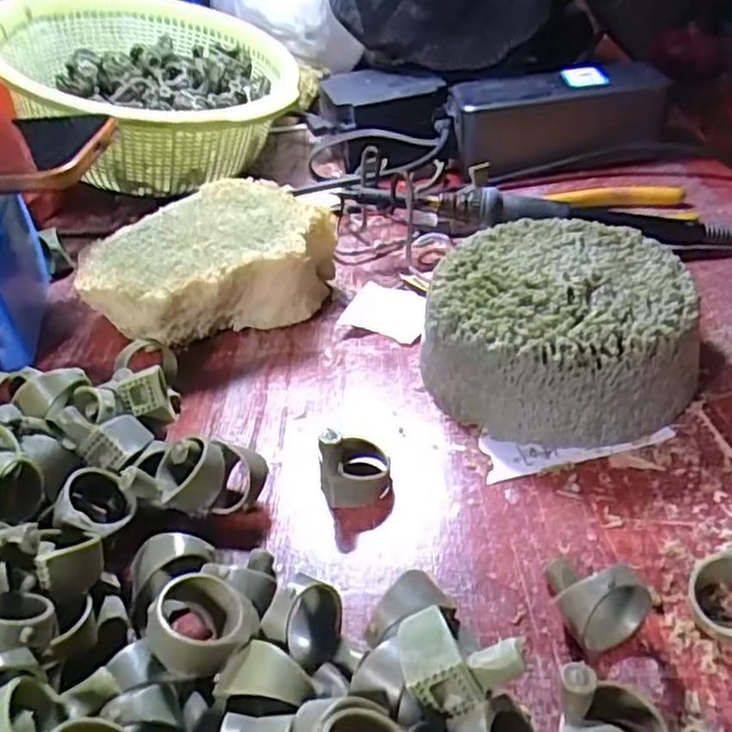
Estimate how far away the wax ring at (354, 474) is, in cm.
24.4
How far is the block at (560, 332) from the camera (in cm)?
27.5
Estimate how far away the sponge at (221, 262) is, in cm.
34.7
